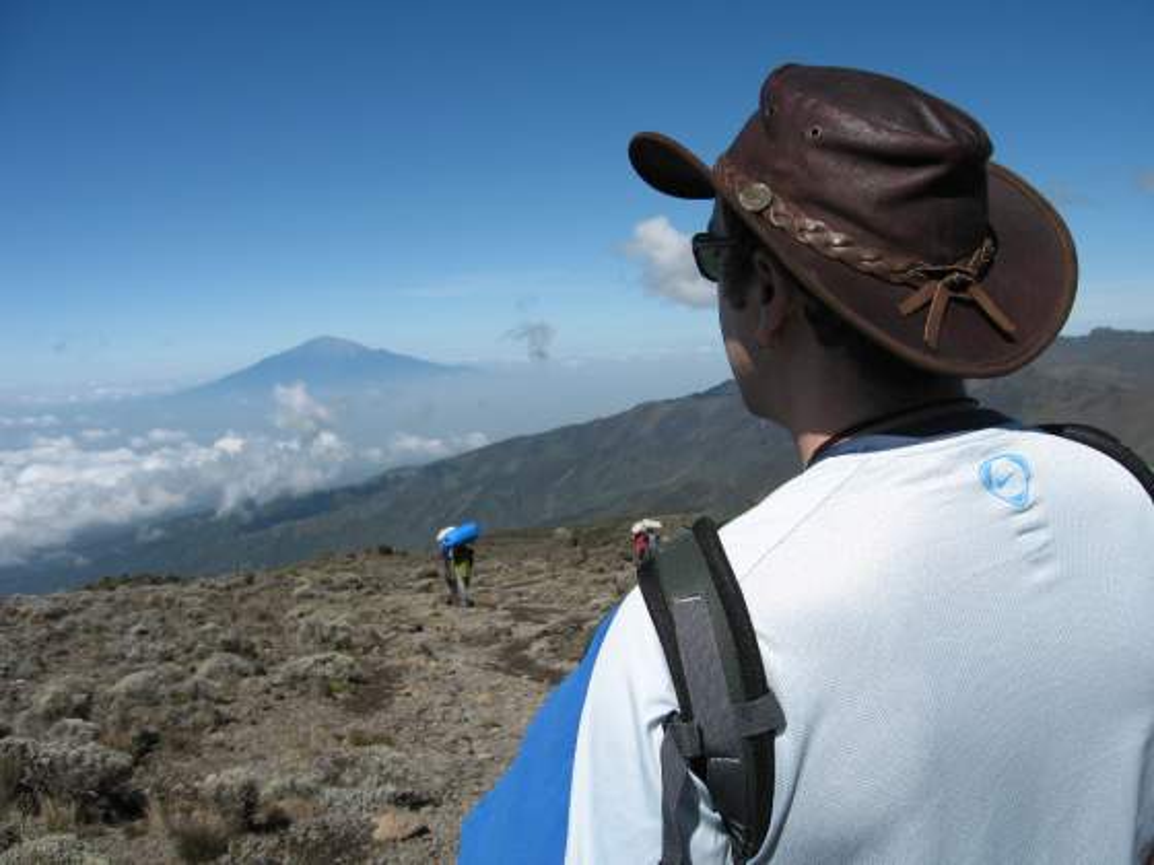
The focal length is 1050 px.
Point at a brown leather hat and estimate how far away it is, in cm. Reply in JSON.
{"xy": [889, 219], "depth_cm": 74.1}
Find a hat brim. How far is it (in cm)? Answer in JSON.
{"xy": [876, 301], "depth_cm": 74.2}
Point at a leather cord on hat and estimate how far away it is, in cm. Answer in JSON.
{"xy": [880, 260], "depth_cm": 74.0}
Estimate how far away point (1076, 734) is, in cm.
72.3
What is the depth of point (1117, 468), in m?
0.780
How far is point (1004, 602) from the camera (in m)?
0.702
